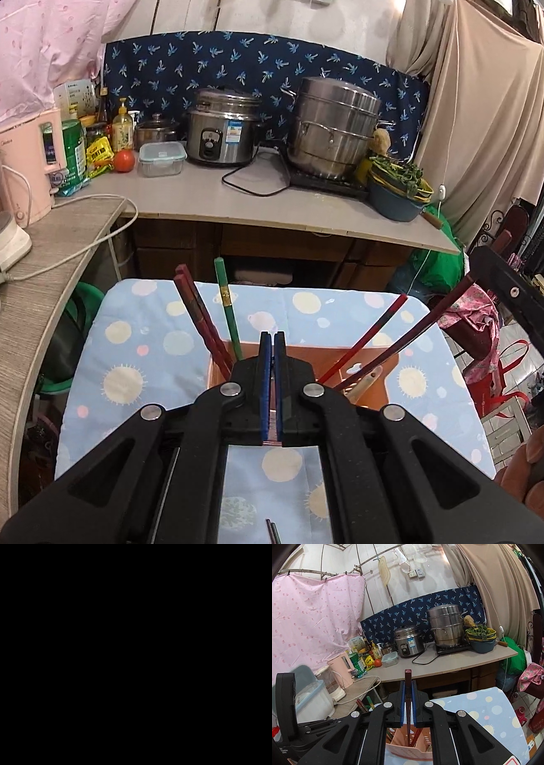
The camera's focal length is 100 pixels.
Is the surface at x=386, y=620 at a shallower depth than the surface at x=386, y=720? -> no
Is the surface at x=370, y=610 at a shallower depth than the surface at x=495, y=628? -> no
Is the surface at x=410, y=619 at a shallower depth than the surface at x=427, y=717? -> no
The surface at x=364, y=587 — depth? -> 1.074 metres
